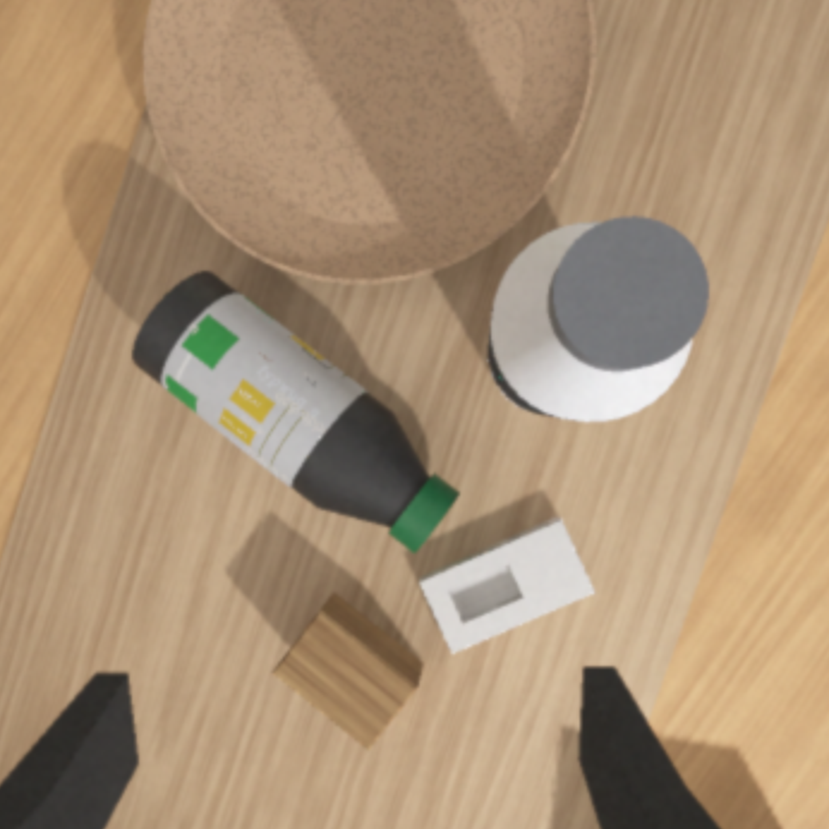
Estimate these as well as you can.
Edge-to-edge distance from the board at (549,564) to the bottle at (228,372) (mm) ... 16
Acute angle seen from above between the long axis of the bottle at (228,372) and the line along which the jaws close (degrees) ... 38
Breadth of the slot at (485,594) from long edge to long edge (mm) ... 15
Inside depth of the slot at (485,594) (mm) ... 8
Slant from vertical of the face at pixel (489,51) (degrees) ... 90
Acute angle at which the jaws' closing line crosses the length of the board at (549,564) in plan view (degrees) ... 24
